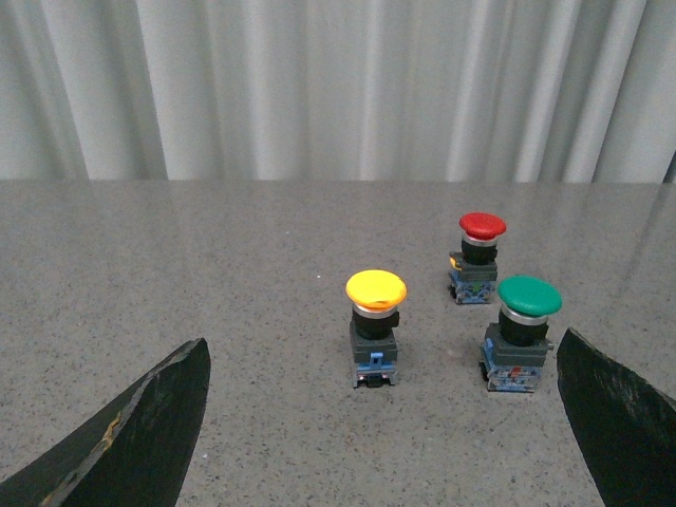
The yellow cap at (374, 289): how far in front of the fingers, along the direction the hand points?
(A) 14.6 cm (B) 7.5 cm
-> (A) 14.6 cm
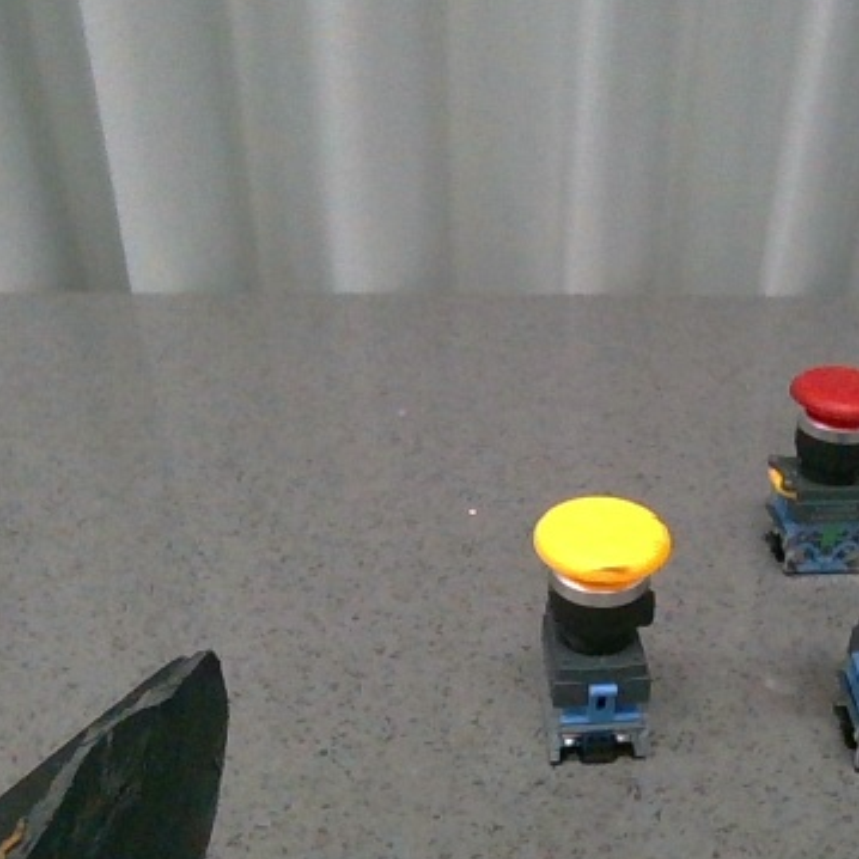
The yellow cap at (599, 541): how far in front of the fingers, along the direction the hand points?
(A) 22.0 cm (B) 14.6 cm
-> (B) 14.6 cm
